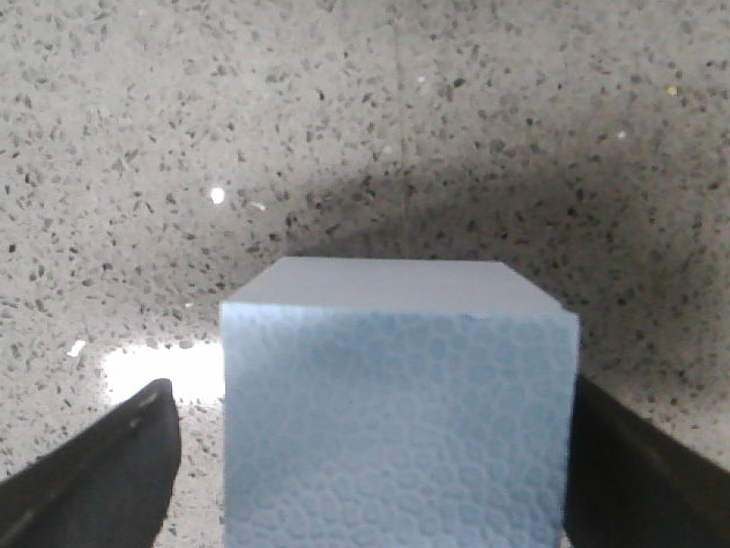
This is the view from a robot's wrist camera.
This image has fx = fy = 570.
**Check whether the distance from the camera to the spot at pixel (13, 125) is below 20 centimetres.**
Yes

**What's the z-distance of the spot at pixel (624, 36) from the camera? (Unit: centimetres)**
15 centimetres from the camera.

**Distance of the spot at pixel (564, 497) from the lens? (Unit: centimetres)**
10 centimetres, roughly.

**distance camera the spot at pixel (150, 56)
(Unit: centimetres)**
Approximately 15 centimetres.

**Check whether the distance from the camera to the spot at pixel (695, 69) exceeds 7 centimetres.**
Yes

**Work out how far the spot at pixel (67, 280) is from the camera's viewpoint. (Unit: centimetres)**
It's about 16 centimetres away.

